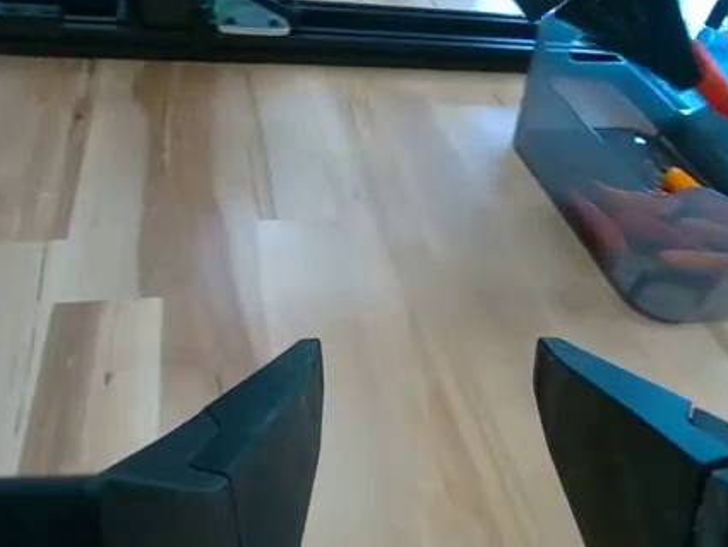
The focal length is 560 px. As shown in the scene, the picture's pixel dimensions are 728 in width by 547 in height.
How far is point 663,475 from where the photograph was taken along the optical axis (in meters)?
0.065

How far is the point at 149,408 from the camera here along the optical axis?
0.213 metres

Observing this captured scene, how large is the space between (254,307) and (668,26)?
0.222 m

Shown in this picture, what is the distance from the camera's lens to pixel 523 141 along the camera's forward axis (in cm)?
36.4

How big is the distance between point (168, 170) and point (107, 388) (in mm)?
139

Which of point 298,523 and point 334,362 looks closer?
point 298,523

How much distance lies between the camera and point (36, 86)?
13.79 inches

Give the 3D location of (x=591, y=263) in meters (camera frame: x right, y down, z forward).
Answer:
(0.127, -0.006, 0.305)

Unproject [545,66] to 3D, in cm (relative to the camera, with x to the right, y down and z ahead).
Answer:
(11.2, -12.8, 33.6)

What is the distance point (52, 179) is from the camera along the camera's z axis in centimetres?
29.3

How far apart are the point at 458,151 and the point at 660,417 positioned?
1.022 feet

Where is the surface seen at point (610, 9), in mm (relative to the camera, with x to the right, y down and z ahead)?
(107, -114, 234)

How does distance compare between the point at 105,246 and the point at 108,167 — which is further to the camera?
the point at 108,167

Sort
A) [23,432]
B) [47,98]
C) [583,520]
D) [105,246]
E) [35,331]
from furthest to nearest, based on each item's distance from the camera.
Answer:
[47,98], [105,246], [35,331], [23,432], [583,520]

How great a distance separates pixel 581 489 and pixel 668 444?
25mm

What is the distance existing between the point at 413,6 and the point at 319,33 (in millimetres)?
126

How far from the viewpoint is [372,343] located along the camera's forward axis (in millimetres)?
247

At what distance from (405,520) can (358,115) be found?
0.876ft

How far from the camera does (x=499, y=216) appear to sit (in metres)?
0.322

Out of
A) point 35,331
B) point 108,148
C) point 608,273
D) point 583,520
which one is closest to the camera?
point 583,520

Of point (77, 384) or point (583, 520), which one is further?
point (77, 384)

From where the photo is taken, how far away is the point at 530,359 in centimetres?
25.2

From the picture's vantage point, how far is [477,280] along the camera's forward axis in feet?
0.930
